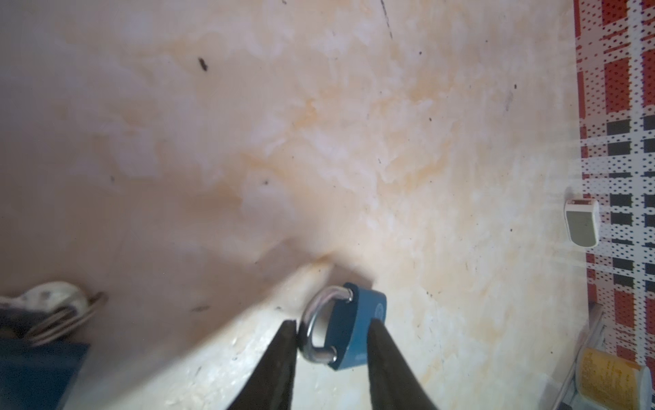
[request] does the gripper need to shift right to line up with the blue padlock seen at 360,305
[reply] Yes.
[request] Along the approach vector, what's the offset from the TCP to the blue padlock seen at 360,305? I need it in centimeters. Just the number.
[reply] 2.0
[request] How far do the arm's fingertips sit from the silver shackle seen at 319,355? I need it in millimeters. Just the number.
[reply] 16
